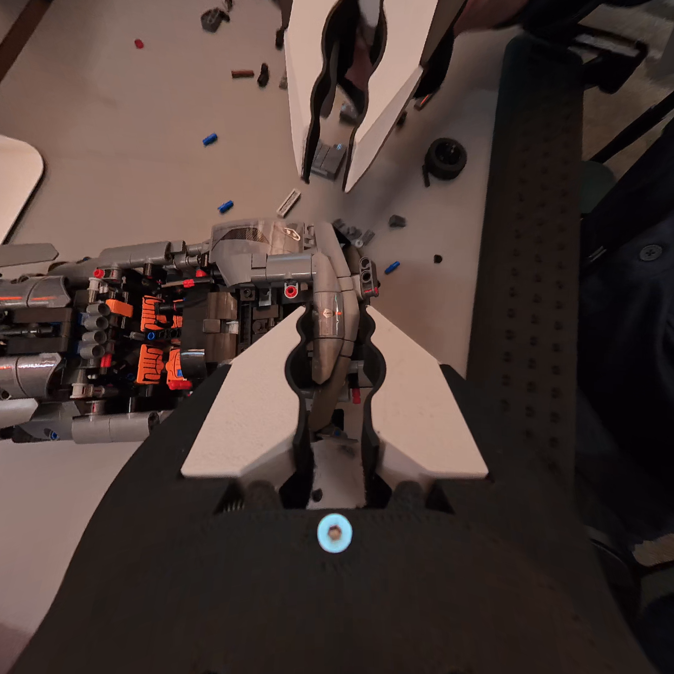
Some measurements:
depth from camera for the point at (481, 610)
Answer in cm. 4.1
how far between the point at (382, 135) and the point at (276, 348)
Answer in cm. 13.1
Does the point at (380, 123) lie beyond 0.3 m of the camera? No.
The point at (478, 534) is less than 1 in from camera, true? No.
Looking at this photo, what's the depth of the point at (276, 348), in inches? 4.0
